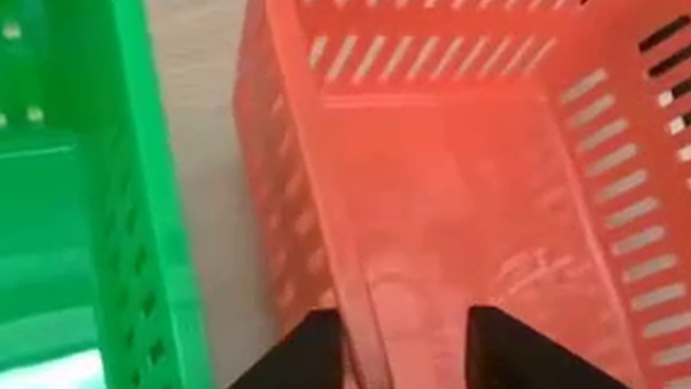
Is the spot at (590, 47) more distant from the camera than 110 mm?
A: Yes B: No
A

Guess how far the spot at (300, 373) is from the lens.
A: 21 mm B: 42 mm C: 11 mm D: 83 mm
D

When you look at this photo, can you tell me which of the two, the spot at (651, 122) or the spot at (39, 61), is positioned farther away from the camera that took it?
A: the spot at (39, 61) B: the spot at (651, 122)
B

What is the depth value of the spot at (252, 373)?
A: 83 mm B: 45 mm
A

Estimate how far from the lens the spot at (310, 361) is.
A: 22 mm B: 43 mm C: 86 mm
C

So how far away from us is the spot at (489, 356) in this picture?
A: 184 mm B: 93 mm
B

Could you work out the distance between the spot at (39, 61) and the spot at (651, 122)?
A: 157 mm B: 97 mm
A

